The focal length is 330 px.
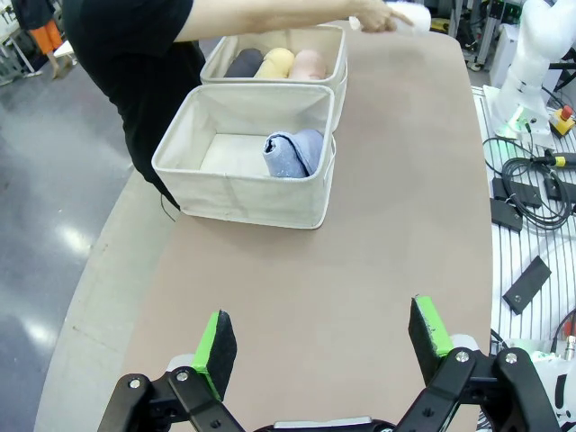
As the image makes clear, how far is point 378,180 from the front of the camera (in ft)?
1.983

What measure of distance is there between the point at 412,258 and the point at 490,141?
1.803 feet

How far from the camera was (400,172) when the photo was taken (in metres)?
0.608

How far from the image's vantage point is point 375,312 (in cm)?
48.8

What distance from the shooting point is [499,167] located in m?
0.752

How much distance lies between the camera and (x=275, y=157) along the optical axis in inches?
19.31

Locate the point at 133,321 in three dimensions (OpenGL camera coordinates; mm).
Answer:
(-740, -489, -1404)

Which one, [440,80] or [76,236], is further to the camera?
[76,236]

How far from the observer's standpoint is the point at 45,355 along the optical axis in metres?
1.357

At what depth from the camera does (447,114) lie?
671mm

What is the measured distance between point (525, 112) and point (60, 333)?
2.258 meters

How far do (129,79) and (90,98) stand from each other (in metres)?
2.591

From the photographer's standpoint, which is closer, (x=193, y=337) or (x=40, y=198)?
(x=193, y=337)

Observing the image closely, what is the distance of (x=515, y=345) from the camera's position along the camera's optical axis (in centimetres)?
53.0

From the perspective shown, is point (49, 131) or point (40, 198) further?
point (49, 131)

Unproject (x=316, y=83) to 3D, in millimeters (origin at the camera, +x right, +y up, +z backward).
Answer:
(53, 248, -555)

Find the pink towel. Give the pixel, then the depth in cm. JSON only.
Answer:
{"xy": [308, 63], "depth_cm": 69.4}

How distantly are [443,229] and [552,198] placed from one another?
0.473 m
